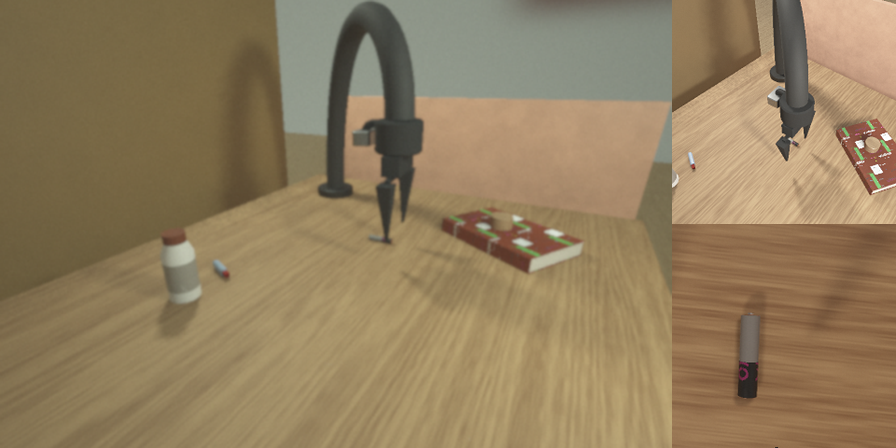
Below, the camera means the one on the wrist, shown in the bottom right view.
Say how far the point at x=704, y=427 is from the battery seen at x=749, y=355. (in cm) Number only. 4.9
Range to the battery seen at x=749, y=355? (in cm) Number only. 16.7
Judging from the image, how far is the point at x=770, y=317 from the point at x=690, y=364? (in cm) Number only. 5.2
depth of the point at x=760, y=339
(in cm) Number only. 17.8
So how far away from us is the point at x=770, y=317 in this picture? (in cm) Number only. 17.9
